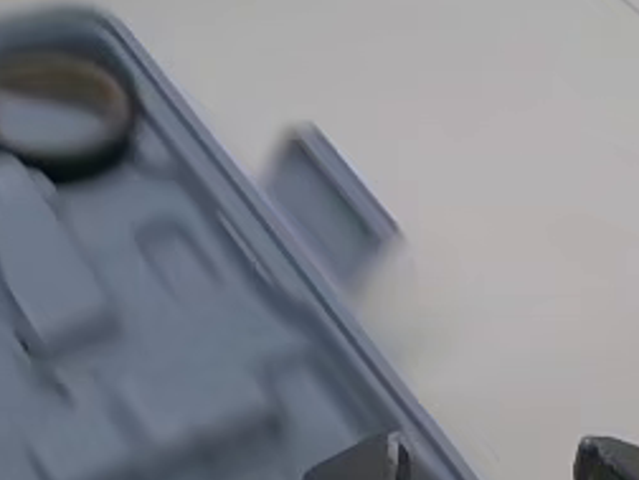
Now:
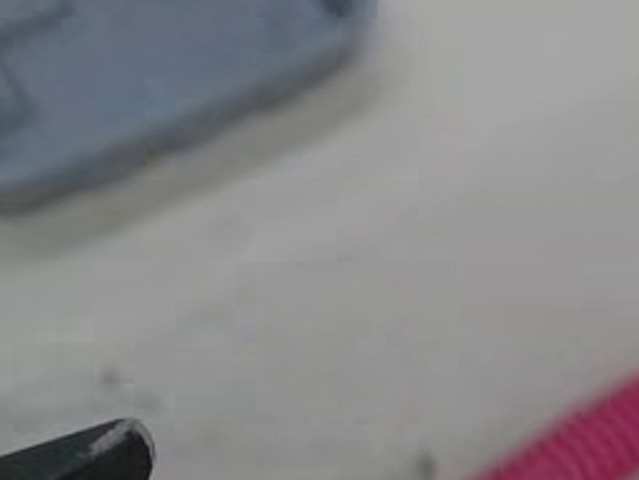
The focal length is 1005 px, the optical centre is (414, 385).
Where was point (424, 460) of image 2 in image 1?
out of view
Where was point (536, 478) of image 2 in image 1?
out of view
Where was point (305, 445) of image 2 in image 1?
out of view
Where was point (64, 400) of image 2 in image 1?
out of view
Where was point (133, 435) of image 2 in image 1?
on the gripper
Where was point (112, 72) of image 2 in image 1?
out of view
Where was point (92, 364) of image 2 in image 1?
out of view
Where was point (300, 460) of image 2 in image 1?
out of view
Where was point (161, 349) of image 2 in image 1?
out of view
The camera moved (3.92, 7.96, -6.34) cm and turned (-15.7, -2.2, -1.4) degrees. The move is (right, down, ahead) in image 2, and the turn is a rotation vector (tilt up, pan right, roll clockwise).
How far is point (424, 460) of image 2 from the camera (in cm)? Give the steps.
Match in image 1: out of view, so can't triangulate
Depth ≈ 25.2 cm
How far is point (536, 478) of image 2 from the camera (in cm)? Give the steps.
Match in image 1: out of view, so can't triangulate
Depth ≈ 24.2 cm
